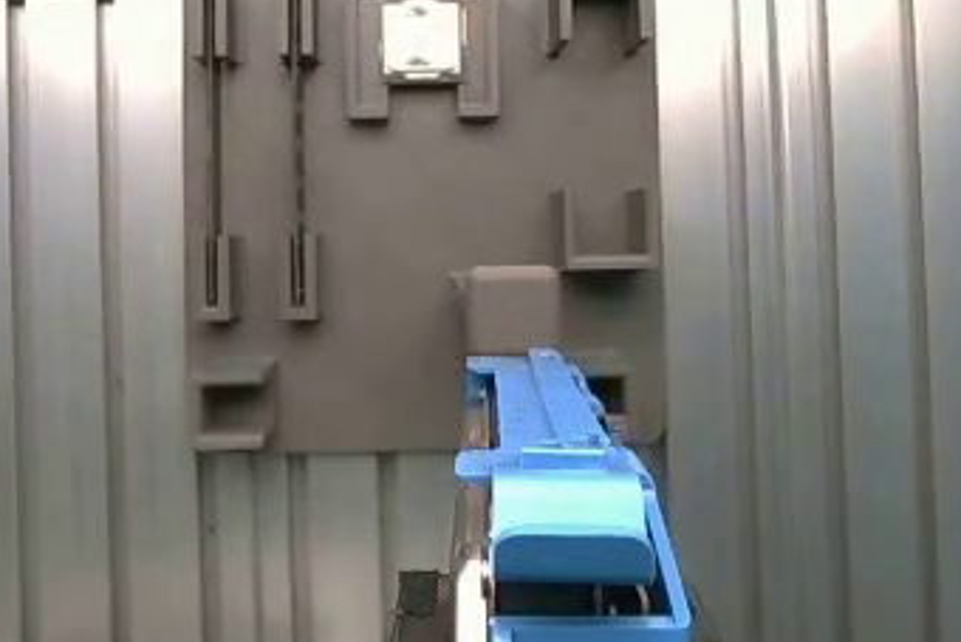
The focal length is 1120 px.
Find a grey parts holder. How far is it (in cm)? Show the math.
Position in the image: (419, 131)
Endpoints: (186, 204), (655, 195)
Size in pixels = sqrt((655 - 186)^2 + (204 - 195)^2) = 469 px
True size: about 19.8 cm
Distance = focal length * true size / size in pixels = 1120 * 19.8 / 469 = 47.3 cm
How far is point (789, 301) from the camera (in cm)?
49.0
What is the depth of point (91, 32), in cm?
49.1
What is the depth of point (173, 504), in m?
0.485
